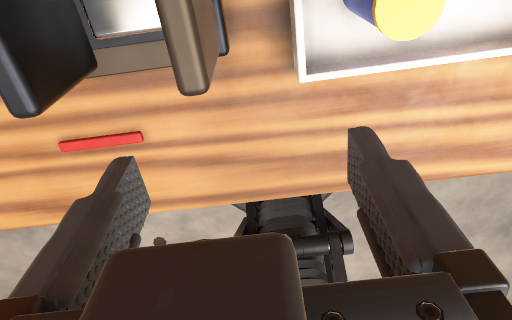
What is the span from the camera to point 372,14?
311 millimetres

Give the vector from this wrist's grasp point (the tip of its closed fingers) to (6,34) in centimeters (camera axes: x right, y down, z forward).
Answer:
(-16.7, -9.0, 7.8)

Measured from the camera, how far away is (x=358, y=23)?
425 mm

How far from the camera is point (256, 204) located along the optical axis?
1090mm

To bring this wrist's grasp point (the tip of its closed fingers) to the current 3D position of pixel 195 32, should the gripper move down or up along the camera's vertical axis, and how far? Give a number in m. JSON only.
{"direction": "up", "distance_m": 0.090}

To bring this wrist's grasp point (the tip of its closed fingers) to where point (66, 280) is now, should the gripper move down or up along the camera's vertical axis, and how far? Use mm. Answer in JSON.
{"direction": "down", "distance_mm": 30}

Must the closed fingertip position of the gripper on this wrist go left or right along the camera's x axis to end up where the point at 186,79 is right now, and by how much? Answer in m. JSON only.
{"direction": "left", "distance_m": 0.045}

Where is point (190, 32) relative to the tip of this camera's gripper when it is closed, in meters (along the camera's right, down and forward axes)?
(-0.039, -0.090, 0.072)

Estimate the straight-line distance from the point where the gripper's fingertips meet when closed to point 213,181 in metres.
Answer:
0.418

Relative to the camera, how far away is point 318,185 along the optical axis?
0.579 meters

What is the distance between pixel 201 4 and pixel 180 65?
0.058m

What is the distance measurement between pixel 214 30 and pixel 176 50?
0.324ft

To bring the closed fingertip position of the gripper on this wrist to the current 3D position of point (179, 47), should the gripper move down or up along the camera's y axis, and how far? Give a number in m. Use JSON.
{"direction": "up", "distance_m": 0.081}

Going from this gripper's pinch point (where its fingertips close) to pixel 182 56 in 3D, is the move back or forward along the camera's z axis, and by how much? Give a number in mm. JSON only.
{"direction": "forward", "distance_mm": 80}

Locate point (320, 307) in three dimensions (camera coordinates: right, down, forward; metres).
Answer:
(0.013, 0.029, 0.067)

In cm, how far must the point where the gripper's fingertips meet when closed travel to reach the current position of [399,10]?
23.1

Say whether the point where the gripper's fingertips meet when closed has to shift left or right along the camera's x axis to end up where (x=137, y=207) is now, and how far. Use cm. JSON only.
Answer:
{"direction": "left", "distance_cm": 4.6}

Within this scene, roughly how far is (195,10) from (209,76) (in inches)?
1.84

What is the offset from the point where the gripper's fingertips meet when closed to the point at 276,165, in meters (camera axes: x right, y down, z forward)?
(0.039, 0.005, 0.398)

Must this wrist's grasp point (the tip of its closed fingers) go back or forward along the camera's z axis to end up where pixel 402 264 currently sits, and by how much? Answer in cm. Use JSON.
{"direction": "back", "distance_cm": 5.9}
